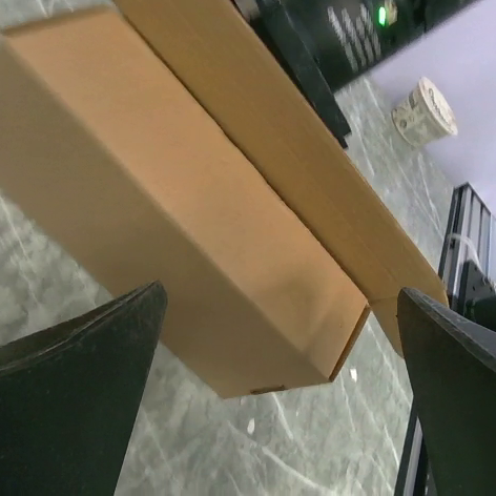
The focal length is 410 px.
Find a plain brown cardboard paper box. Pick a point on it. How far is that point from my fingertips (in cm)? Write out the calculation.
Where the fingertips would meet: at (278, 295), depth: about 14.9 cm
Plain brown cardboard paper box: at (97, 141), depth: about 14.2 cm
Ahead = object depth - fingertip depth = 14.2 - 14.9 = -0.7 cm
Right of the fingertips: about -6.3 cm
Down from the fingertips: about -5.4 cm
Distance = sqrt(ahead^2 + right^2 + down^2) = sqrt((-0.7)^2 + (-6.3)^2 + (-5.4)^2) = 8.3 cm
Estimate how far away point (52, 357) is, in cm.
8.2
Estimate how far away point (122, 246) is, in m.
0.180
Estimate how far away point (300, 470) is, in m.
0.256
